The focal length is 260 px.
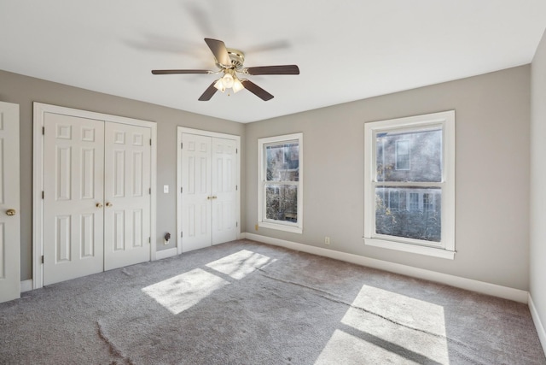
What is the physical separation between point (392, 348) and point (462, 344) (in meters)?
0.59

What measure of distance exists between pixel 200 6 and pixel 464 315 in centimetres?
349

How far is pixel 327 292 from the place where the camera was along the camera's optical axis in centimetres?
302

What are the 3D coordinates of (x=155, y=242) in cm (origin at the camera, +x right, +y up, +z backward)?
(-187, -95, -420)

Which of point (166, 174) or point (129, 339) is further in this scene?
point (166, 174)

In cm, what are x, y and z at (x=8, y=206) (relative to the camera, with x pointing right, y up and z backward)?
(-285, -26, -283)

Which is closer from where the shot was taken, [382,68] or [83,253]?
[382,68]

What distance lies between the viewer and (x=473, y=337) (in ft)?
7.18

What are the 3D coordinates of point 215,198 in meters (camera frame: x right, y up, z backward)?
(-1.11, -0.31, -5.10)

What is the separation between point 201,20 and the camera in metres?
2.02

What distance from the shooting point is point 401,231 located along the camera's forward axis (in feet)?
12.1

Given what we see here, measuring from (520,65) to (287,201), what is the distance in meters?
3.62

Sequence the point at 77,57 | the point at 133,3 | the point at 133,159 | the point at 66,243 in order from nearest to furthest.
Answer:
the point at 133,3 → the point at 77,57 → the point at 66,243 → the point at 133,159

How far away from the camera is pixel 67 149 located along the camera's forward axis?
3.35 metres

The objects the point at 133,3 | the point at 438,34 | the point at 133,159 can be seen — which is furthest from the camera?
the point at 133,159

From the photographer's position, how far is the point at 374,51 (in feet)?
8.16

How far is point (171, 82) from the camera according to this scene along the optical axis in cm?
327

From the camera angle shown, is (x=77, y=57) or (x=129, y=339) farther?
(x=77, y=57)

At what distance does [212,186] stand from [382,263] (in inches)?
126

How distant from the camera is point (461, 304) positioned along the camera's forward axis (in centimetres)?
273

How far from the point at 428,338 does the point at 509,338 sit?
0.67 meters

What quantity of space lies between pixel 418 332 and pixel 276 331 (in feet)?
3.96

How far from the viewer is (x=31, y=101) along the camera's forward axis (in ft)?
10.1
